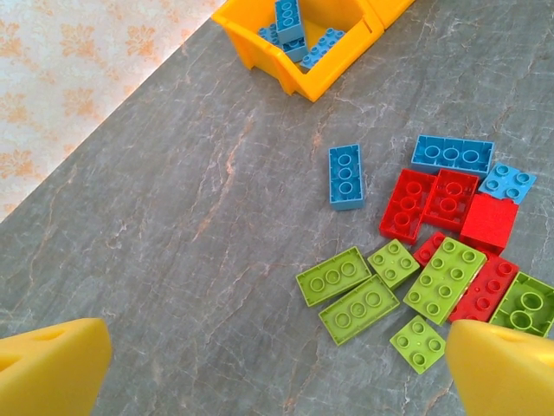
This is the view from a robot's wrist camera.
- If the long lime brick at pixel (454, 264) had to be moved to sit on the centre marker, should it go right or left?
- Left.
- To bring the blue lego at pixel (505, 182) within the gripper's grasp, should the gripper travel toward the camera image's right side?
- Yes.
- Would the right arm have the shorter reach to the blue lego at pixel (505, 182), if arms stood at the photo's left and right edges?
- Yes.
